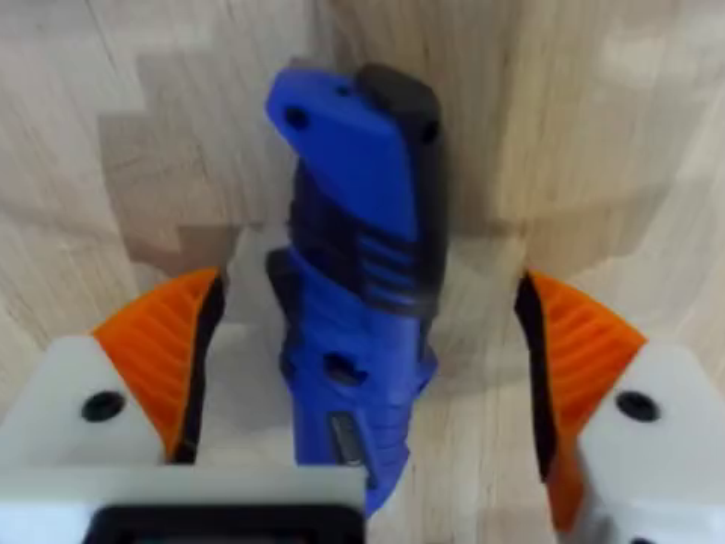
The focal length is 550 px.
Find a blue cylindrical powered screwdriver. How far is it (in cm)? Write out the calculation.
Position in the image: (355, 274)
Edges: (275, 290), (438, 290)
Size in pixels = 438 - 275 = 163 px
Real size: about 4.9 cm
Distance from the camera = focal length * real size / size in pixels = 550 * 4.9 / 163 = 16.5 cm
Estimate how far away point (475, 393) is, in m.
0.255
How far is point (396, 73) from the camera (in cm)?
14.6
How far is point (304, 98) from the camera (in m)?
0.126
